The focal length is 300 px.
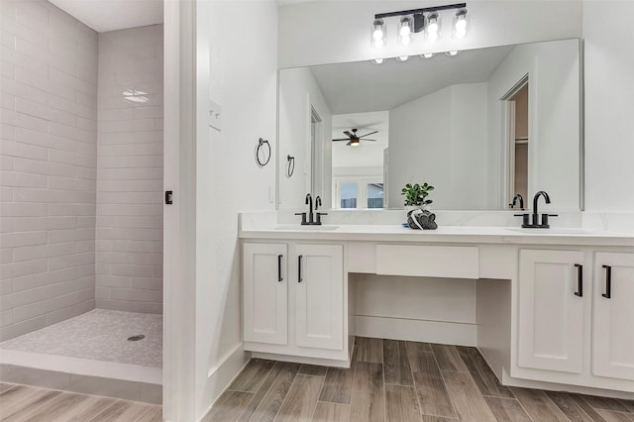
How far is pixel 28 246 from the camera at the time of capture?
2.14 m

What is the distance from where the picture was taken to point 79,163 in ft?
8.21

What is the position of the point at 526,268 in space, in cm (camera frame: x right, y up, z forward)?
(102, -28, 144)

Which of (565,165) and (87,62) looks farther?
(87,62)

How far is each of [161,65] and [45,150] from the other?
110 centimetres

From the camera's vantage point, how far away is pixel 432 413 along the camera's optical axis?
1.33 metres

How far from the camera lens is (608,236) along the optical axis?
4.39 feet

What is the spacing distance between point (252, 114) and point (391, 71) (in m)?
1.08

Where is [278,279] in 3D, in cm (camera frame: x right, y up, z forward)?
(-21, -39, 166)

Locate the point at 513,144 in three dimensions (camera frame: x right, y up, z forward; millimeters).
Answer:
(1316, 448, 1982)

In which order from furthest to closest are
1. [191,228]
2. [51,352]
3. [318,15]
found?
[318,15] > [51,352] > [191,228]

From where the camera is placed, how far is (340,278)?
162cm

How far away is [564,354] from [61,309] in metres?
3.34

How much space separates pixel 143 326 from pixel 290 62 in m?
2.34

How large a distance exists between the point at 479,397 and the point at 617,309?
2.42 ft

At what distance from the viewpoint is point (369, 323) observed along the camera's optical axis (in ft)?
7.14

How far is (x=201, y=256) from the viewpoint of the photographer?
4.34 ft

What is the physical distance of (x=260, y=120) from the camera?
6.55 feet

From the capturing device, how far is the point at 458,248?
151cm

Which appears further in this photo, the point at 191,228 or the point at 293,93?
the point at 293,93

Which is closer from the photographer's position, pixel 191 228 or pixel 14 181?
pixel 191 228

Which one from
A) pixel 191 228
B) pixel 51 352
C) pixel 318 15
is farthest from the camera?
pixel 318 15

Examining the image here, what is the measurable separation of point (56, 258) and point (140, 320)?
80 cm
